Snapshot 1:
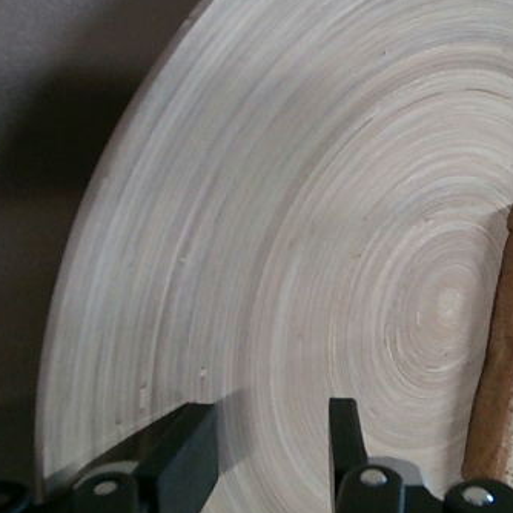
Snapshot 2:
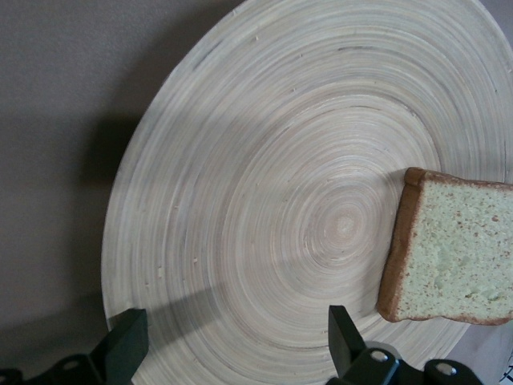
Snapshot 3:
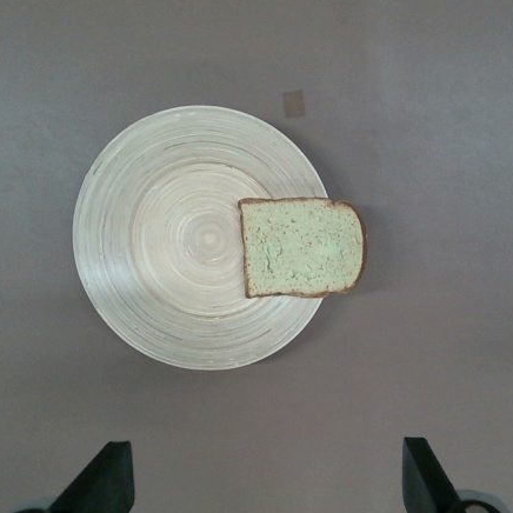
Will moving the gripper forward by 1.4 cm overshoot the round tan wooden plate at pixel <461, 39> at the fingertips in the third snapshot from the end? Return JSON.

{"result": false}

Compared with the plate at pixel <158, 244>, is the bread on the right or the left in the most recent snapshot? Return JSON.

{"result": "right"}

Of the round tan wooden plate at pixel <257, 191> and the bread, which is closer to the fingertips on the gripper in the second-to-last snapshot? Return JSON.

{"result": "round tan wooden plate"}

